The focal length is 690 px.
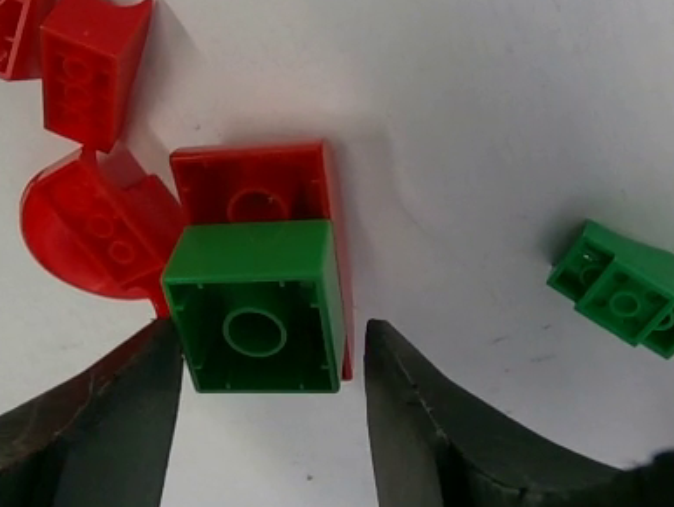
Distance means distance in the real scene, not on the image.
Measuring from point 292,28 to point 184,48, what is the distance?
0.079 ft

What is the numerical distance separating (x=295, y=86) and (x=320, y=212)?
0.095ft

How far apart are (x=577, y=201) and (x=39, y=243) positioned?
128 millimetres

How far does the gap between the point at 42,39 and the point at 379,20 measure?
0.218ft

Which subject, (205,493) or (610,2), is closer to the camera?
(610,2)

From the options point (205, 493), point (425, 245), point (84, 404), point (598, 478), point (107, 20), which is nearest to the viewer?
point (598, 478)

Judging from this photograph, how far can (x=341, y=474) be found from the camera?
227 mm

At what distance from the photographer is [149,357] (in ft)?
0.381

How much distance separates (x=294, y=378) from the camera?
0.472 ft

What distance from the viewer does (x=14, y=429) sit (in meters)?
0.083

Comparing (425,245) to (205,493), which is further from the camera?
(205,493)

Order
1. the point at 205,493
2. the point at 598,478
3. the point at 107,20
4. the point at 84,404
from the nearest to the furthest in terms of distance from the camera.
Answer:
the point at 598,478 → the point at 84,404 → the point at 107,20 → the point at 205,493

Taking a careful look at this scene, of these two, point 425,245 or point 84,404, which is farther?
point 425,245

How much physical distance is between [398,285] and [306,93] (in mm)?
57

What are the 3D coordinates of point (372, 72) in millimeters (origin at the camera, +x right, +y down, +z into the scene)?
(7, -38, 145)

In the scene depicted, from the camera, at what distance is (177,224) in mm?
164

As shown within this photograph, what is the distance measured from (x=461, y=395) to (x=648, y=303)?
75mm

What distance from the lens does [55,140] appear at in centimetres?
16.1

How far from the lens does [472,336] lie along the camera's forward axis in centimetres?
18.6

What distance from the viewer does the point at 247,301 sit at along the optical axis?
0.132 meters

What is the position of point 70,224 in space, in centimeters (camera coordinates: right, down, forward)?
(-6.1, -0.7, 15.3)

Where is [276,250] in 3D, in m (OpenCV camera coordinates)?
(-0.012, -0.001, 0.131)

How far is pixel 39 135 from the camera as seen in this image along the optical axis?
16.1cm
